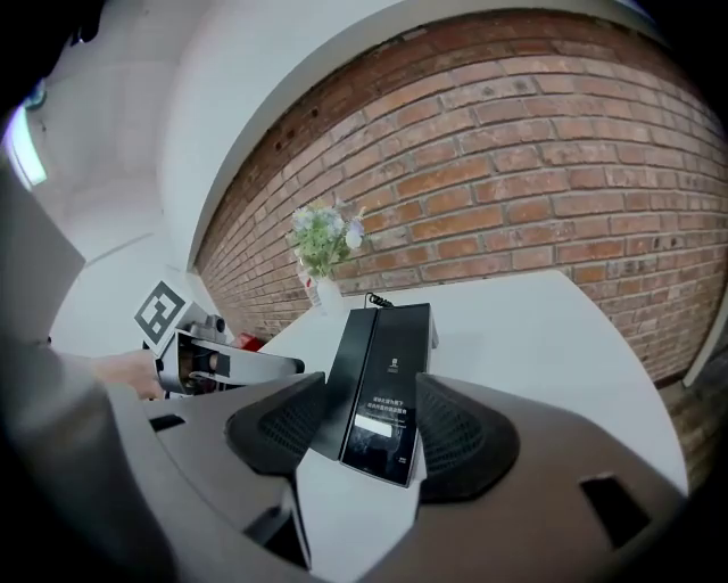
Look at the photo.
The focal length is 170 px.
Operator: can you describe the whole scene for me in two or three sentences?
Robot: a gripper is reaching over a white table towards a black device with a screen, and there's a vase of flowers behind it. a brick wall runs along the back, and a second gripper with a black and white square marker is on the left with a hand near it.
Operator: Find how much deeper the surface at (361,359) is than the surface at (250,358) in this image.
Robot: 6.7 centimetres
Operator: Which is the closer of the two, the spot @ (385,386) or the surface at (511,315)?
Robot: the spot @ (385,386)
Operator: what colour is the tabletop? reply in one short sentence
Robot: the tabletop is white.
Operator: What is the distance between the camera and the surface at (367,428)?
Robot: 14.2 centimetres
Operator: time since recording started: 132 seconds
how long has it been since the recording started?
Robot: 132 seconds
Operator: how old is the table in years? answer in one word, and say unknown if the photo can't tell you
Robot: unknown
